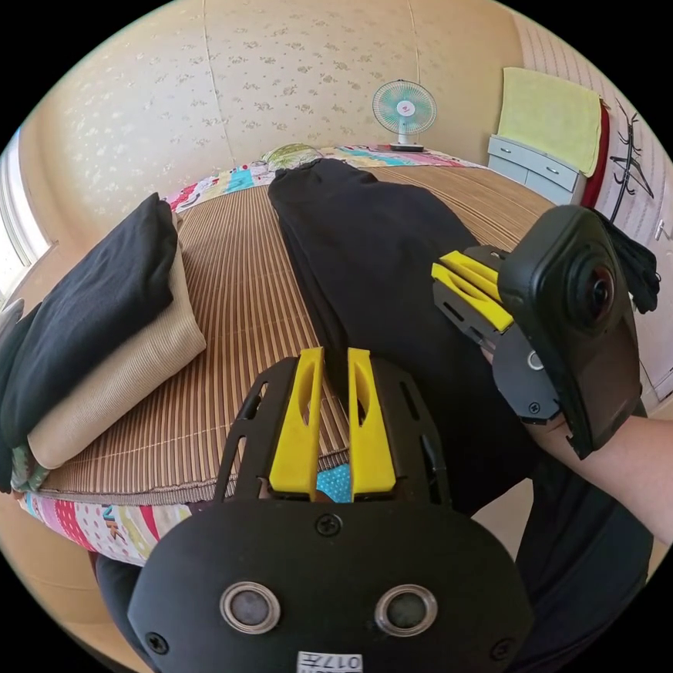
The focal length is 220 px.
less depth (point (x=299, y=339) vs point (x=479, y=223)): point (x=299, y=339)
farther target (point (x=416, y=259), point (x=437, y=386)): point (x=416, y=259)
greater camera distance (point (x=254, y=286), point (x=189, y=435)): point (x=254, y=286)
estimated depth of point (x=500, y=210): 513 millimetres
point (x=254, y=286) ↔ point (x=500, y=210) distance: 749 millimetres
